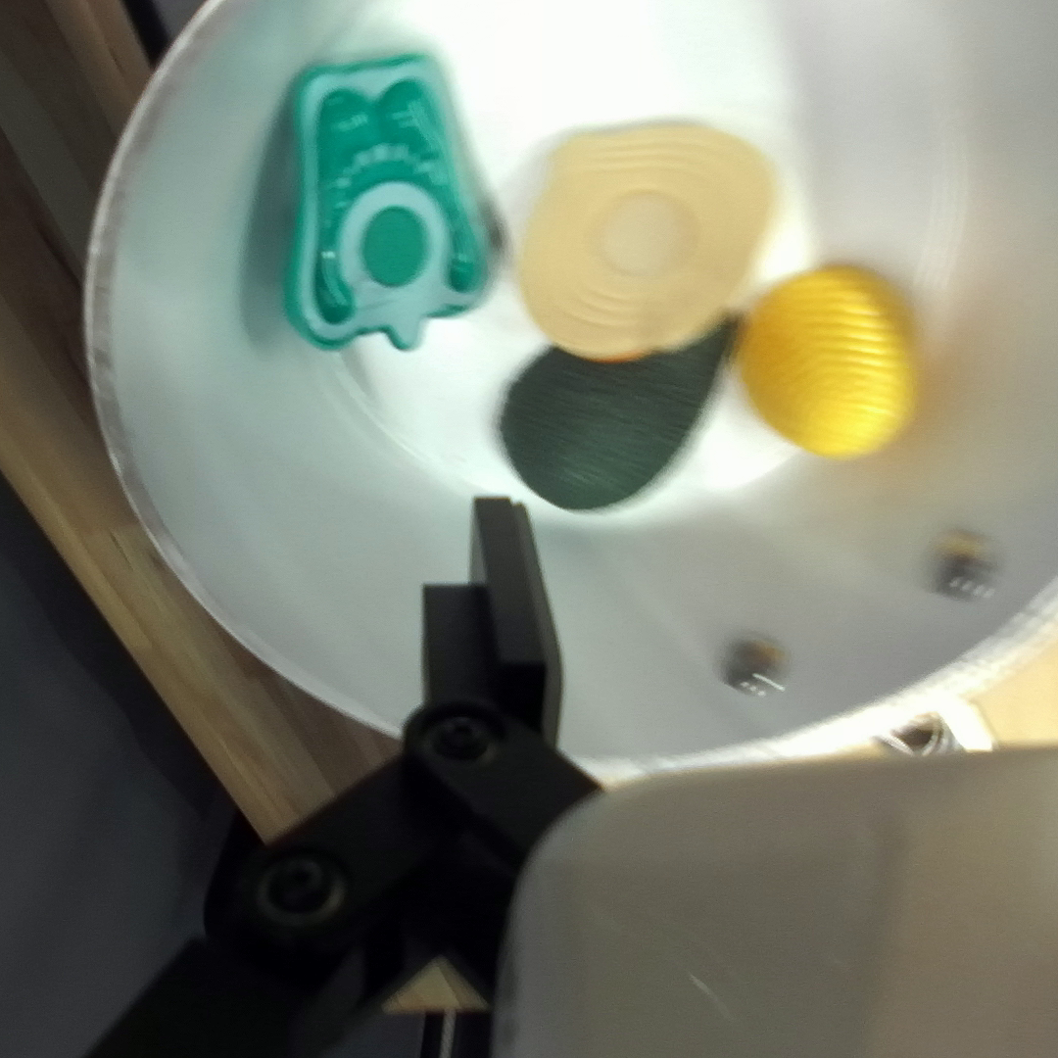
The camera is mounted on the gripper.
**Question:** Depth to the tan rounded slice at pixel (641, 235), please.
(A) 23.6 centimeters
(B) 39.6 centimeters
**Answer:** A

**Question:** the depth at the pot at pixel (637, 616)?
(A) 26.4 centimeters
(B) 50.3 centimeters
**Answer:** A

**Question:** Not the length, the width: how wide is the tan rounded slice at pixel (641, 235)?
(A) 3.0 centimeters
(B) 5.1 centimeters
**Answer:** B

